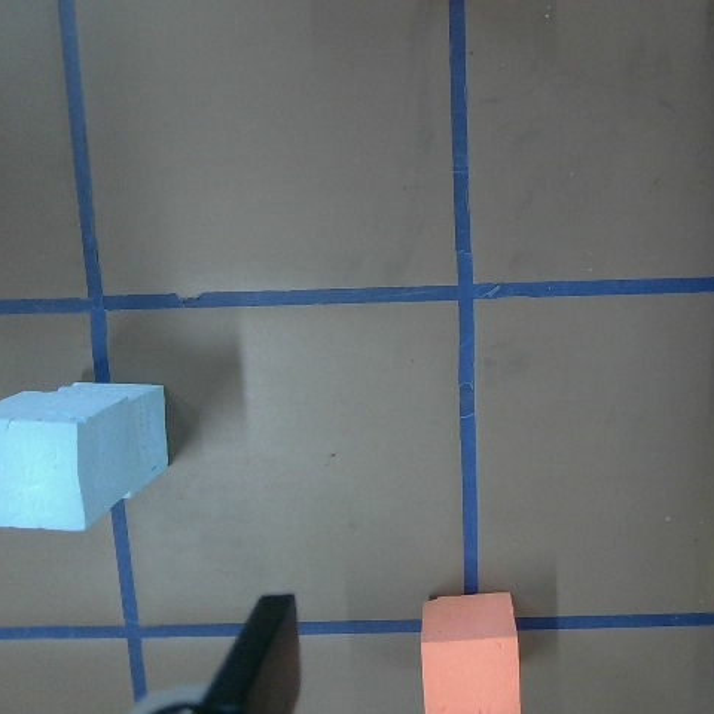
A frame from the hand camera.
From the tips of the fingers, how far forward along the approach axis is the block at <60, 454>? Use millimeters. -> Around 200 mm to go.
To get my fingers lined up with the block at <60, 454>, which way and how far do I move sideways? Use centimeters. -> Close to 21.8 cm left.
